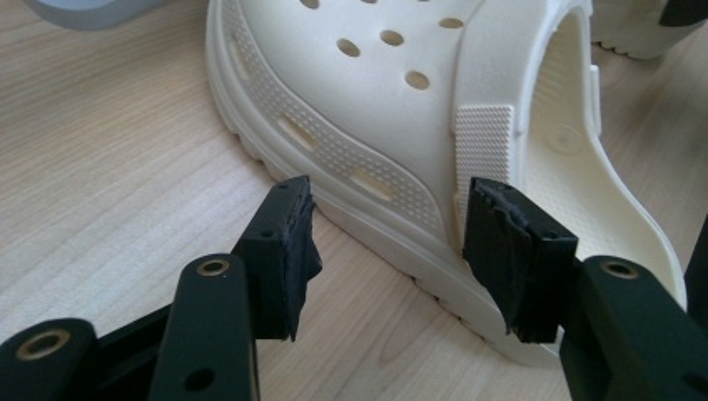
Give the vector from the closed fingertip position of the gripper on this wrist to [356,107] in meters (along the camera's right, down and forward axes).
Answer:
(-0.009, -0.042, 0.019)

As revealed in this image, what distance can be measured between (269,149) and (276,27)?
0.159ft

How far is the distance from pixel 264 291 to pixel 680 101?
1.305ft

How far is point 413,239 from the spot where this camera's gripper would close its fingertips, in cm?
4.0

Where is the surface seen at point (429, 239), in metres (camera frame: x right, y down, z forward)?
(0.030, 0.016, 0.145)

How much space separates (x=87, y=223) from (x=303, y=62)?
104 mm

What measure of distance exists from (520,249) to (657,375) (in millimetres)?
32

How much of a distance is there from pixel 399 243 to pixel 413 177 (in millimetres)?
33

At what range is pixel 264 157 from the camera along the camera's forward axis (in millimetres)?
161

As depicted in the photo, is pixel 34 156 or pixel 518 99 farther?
pixel 34 156

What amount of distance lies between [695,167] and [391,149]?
30.2cm

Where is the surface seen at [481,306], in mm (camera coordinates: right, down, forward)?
(55, 46, 156)

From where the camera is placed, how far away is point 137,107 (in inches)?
6.33

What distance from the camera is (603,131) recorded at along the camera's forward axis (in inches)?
10.38

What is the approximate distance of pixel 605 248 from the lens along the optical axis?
17.3cm

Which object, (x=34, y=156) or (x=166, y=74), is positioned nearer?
(x=34, y=156)

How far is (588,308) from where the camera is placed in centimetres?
6.5

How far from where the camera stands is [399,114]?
13.1 cm

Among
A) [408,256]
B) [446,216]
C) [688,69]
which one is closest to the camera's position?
[446,216]

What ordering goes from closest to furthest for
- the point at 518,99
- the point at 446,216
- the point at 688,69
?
1. the point at 518,99
2. the point at 446,216
3. the point at 688,69

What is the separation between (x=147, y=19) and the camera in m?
0.176

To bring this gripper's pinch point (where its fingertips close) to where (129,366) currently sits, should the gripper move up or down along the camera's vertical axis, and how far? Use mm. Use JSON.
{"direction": "down", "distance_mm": 22}

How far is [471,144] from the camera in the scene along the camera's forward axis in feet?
0.367

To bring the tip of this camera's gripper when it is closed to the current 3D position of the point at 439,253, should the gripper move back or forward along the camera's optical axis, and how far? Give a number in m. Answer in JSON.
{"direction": "forward", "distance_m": 0.034}

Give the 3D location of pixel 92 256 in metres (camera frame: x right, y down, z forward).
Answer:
(-0.100, 0.021, 0.138)

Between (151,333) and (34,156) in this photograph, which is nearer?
(151,333)

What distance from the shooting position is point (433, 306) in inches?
6.97
